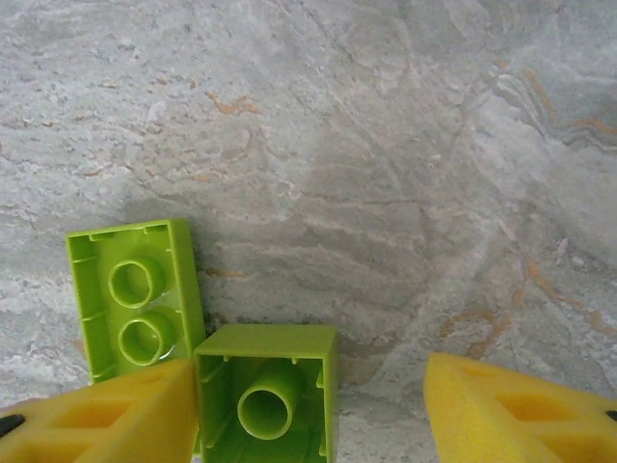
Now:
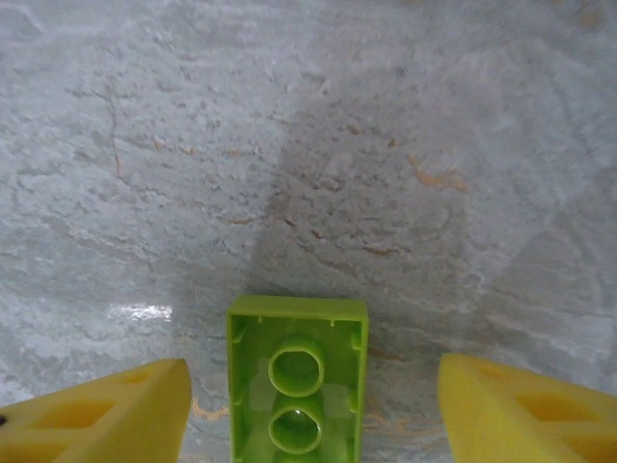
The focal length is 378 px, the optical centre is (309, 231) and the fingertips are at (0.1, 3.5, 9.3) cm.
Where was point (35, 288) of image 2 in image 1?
out of view
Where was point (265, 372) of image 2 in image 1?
[107, 288]
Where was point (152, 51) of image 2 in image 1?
[13, 54]
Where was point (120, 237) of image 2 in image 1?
[8, 205]
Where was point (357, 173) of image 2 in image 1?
[171, 115]
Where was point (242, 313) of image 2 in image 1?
[77, 235]
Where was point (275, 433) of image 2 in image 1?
[125, 348]
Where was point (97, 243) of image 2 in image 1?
out of view
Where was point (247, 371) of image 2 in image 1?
[102, 296]
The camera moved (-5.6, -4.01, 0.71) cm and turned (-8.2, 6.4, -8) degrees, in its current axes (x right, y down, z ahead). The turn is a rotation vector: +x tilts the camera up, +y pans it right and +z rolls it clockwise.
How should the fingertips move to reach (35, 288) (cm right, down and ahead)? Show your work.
In image 1: out of view, so can't triangulate
Estimated depth: about 10.2 cm
Right of the camera = (x - centre x) * depth / focal length = (35 - 309) * 10.2 / 378 = -7.4 cm
Down from the camera = (y - centre y) * depth / focal length = (288 - 231) * 10.2 / 378 = 1.5 cm
From the fingertips = (right, down, depth) - fingertips = (-7.4, 1.5, 10.2) - (0.1, 3.5, 9.3) = (-7.5, -2.0, 0.9) cm
Is that point where the fingertips would close? no
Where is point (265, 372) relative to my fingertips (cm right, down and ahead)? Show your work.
In image 1: (107, 288)
Lens distortion: small
Without the rotation = (107, 288) rotated by (8.2, -6.4, 8) degrees = (48, 202)
Shift in x = 48 - 265 = -217 px
Pixels from centre = 48 - 309 = -261 px
Depth = (focal length * move right - pixels from centre * move ahead) / shift = (378 * (-5.6) - (-261) * 0.71) / (-217) = (-2116.8 - (-185.31)) / (-217) = -1931.49 / (-217) = 8.9 cm
Right of the camera = (x - centre x) * depth / focal length = (265 - 309) * 8.9 / 378 = -1.0 cm
Down from the camera = (y - centre y) * depth / focal length = (372 - 231) * 8.9 / 378 = 3.3 cm
From the fingertips = (right, down, depth) - fingertips = (-1.0, 3.3, 8.9) - (0.1, 3.5, 9.3) = (-1.1, -0.2, -0.4) cm
Is that point where the fingertips would close? yes
